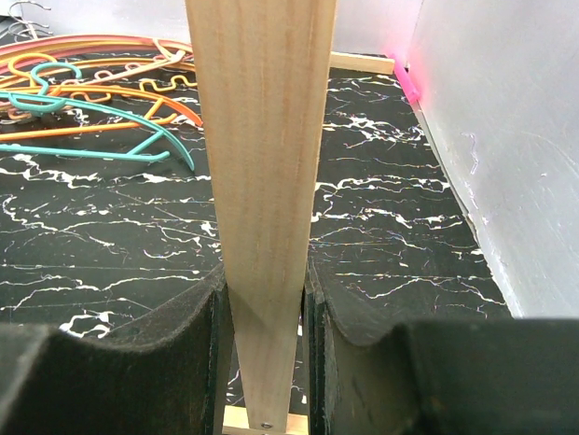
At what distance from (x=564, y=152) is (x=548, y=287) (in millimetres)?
117

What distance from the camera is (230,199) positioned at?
0.09 meters

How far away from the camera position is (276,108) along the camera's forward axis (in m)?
0.07

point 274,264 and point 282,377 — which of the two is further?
point 282,377

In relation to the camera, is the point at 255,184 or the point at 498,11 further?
the point at 498,11

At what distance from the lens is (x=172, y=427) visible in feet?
0.22

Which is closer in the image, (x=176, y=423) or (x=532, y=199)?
(x=176, y=423)

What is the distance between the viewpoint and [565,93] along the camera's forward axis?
0.32 metres

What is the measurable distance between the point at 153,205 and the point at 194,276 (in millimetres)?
106

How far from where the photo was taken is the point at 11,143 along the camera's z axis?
0.45m

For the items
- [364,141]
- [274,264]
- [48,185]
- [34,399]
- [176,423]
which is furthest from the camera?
[364,141]

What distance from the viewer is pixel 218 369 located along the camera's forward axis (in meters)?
0.10

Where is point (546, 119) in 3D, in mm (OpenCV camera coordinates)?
(237, -90, 334)

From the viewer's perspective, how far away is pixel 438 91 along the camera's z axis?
0.55 metres

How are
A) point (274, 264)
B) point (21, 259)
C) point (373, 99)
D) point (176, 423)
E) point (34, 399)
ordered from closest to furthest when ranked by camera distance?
point (34, 399) < point (176, 423) < point (274, 264) < point (21, 259) < point (373, 99)

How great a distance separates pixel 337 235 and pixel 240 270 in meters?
0.28

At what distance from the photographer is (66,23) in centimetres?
68.9

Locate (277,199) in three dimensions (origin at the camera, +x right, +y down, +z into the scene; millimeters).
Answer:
(-3, -4, 90)

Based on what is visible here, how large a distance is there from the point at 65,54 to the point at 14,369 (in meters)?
0.68

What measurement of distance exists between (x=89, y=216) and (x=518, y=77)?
468mm

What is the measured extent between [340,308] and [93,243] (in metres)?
0.33

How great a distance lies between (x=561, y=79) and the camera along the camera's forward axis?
32.1cm

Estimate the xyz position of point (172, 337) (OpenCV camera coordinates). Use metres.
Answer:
(-0.021, 0.022, 0.066)
